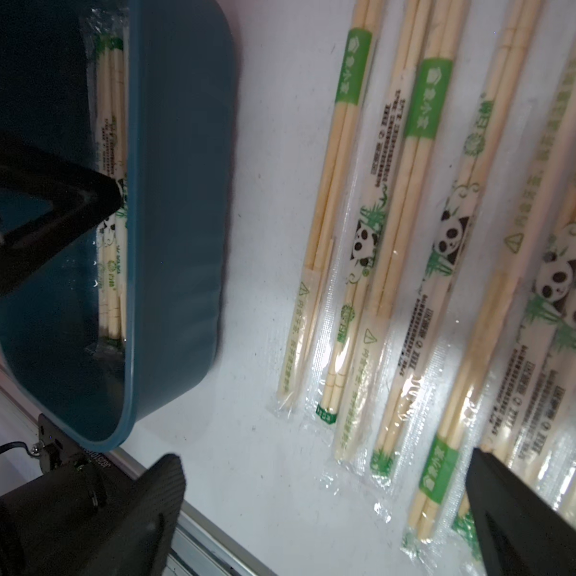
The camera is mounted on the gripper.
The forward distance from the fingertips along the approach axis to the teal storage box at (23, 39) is 19 centimetres.
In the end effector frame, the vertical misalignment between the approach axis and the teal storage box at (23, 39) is 13 centimetres up.
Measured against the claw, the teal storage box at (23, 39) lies left.
